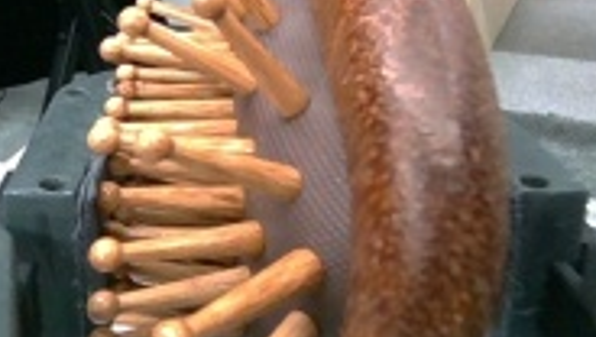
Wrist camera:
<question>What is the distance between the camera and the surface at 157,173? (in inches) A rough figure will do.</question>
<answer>About 4 inches from the camera.</answer>
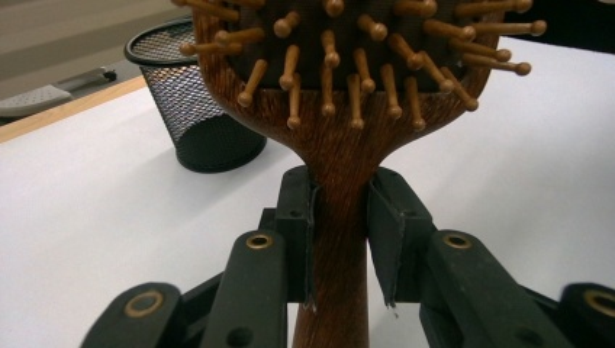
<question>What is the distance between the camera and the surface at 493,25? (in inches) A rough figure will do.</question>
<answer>About 3 inches from the camera.</answer>
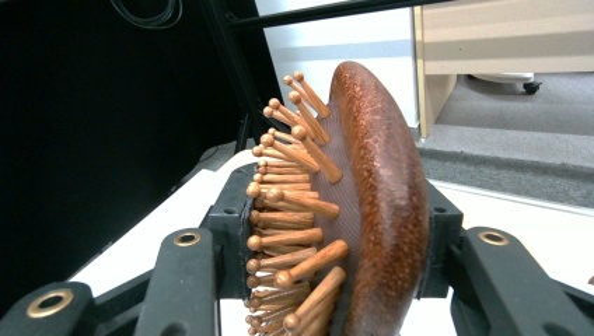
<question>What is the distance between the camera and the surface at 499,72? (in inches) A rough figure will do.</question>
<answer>About 44 inches from the camera.</answer>
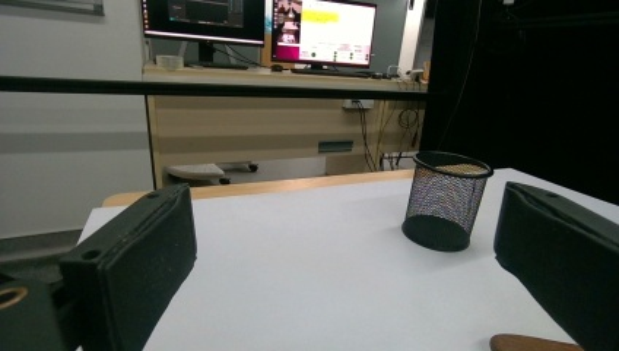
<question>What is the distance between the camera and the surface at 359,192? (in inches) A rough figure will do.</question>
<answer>About 21 inches from the camera.</answer>
